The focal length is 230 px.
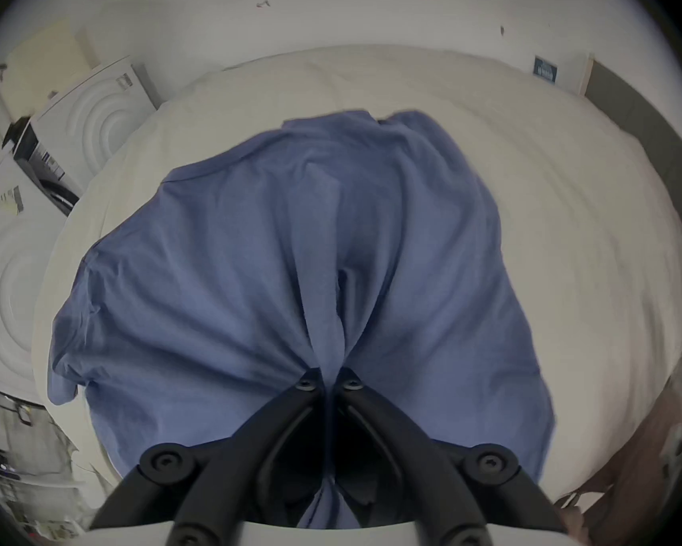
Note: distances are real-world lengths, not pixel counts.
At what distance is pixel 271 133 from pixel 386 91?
0.809 ft

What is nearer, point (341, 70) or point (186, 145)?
point (186, 145)

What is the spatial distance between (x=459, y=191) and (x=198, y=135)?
426mm

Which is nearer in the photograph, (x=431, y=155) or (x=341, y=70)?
(x=431, y=155)

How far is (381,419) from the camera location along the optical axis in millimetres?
72

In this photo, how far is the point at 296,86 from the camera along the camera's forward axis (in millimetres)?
366

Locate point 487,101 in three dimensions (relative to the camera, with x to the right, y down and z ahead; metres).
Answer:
(0.317, -0.357, 0.324)

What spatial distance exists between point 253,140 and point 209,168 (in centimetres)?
6.4

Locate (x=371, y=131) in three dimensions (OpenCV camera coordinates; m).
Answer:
(0.038, -0.167, 0.234)

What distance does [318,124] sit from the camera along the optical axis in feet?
0.80

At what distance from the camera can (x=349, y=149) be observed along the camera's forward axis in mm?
237

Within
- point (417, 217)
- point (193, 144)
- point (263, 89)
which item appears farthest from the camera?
point (263, 89)

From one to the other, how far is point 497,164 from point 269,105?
38.2 cm

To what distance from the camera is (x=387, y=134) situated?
23.1 cm

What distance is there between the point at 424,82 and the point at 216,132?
0.44 meters

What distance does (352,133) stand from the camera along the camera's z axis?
239 millimetres

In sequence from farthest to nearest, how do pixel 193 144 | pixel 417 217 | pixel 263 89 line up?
1. pixel 263 89
2. pixel 193 144
3. pixel 417 217

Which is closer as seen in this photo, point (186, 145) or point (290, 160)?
point (290, 160)

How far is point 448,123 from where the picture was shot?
261 mm

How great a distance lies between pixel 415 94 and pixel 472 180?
0.24 m

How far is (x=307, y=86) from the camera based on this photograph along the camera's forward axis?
1.169 feet

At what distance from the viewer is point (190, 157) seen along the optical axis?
0.27 m

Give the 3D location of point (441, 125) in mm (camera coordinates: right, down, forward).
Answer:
(138, -196, 243)
